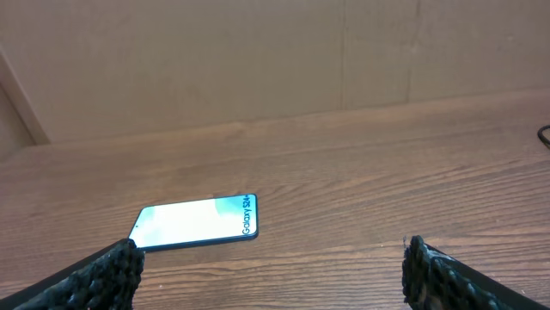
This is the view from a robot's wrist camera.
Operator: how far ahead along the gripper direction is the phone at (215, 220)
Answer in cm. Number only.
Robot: 20.2
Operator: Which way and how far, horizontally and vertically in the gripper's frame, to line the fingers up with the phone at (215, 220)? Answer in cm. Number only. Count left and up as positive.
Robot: [7.4, -15.1]
